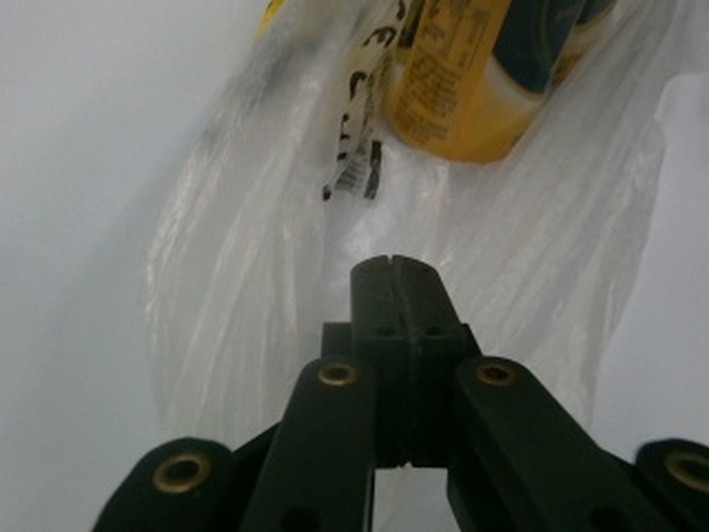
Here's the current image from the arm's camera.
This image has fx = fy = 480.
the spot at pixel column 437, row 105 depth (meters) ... 0.164
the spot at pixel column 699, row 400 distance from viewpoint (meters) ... 0.151
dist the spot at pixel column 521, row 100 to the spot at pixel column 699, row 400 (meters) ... 0.110
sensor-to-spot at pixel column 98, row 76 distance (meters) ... 0.196
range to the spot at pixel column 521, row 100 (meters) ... 0.159
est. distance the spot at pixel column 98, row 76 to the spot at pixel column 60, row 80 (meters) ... 0.015
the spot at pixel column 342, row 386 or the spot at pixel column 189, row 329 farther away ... spot at pixel column 189, row 329
